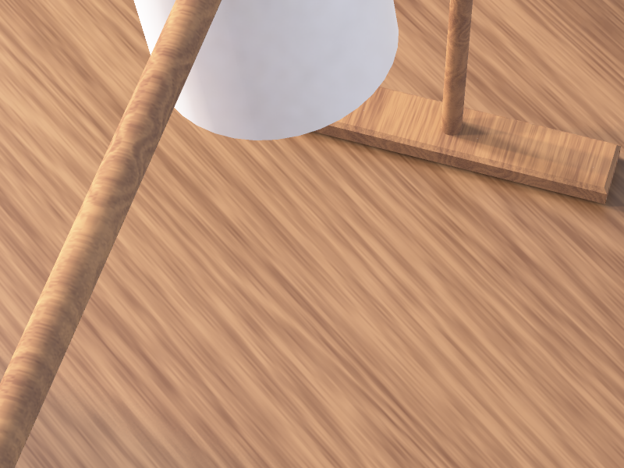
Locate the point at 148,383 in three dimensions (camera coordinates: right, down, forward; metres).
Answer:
(-0.073, 0.067, 0.978)

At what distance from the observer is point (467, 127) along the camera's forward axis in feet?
3.422

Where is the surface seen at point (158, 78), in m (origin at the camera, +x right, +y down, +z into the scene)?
(-0.035, -0.036, 0.502)

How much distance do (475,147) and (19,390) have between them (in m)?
0.602

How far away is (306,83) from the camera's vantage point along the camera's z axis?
692 mm

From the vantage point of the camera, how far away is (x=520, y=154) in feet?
3.392

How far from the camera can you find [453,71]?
1000 millimetres

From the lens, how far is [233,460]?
955mm

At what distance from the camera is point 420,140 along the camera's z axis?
103.9 cm

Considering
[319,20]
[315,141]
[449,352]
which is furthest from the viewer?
[315,141]

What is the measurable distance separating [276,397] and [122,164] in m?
0.494

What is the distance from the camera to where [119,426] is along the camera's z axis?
0.965 m

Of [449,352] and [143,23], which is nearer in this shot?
[143,23]

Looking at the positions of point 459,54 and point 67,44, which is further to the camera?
point 67,44

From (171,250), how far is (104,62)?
11.9 cm

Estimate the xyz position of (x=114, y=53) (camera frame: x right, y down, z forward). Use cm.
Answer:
(-9.9, -9.0, 108.5)

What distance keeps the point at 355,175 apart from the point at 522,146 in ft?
0.265

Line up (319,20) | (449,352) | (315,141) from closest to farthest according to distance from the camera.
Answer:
(319,20), (449,352), (315,141)

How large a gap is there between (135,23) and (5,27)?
0.065m

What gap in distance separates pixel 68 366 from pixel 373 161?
0.592 ft

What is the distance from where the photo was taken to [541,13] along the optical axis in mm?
1099

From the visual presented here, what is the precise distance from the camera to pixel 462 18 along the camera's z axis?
0.969 m
